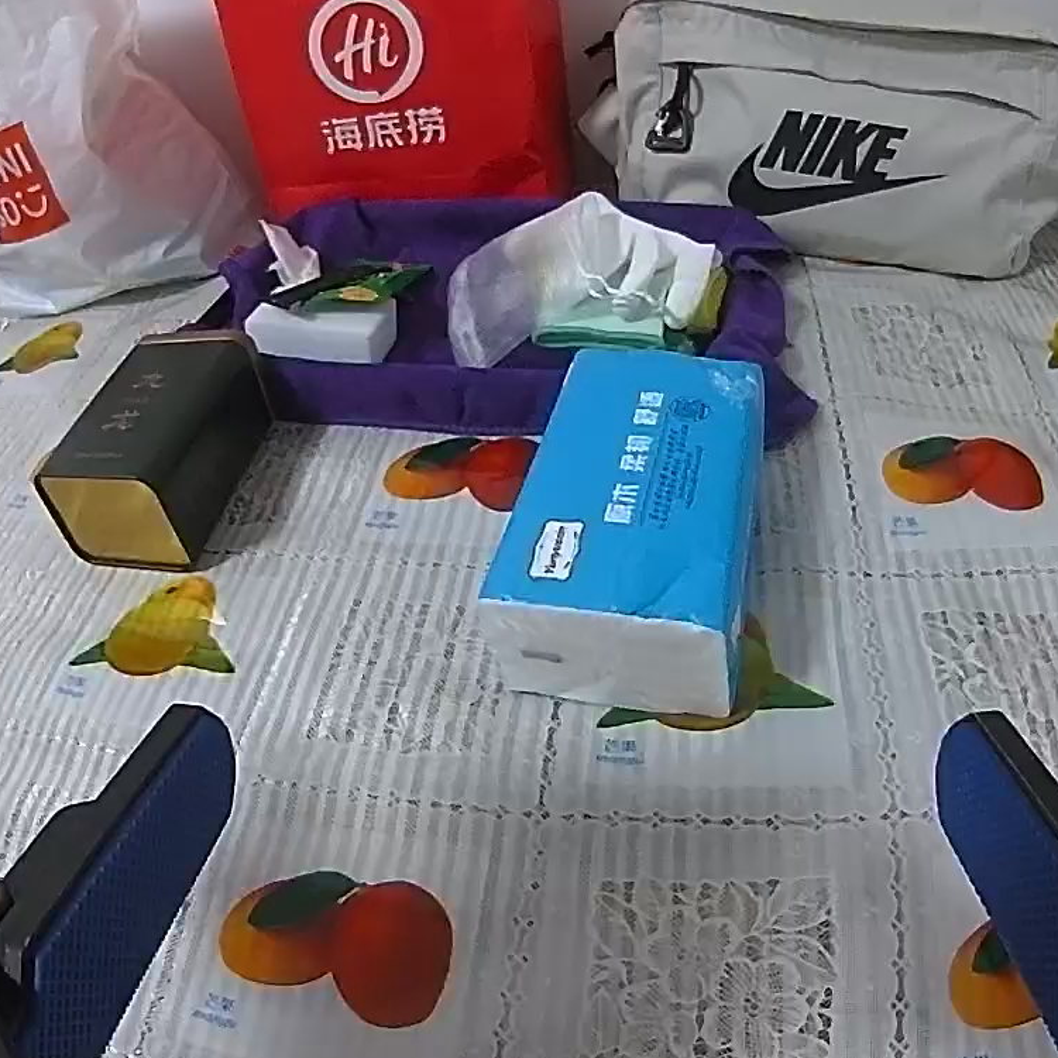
What width must the gripper clear to close on the blue tissue pack at pixel [619, 570]? Answer: 90 millimeters.
Of the red paper bag at pixel [392, 16] and the blue tissue pack at pixel [619, 570], which has the smaller depth? Answer: The blue tissue pack.
camera to the grey Nike pouch at pixel [869, 124] distance pls Answer: 513 millimeters.
distance camera the white Miniso plastic bag at pixel [86, 182] Answer: 522 millimeters.
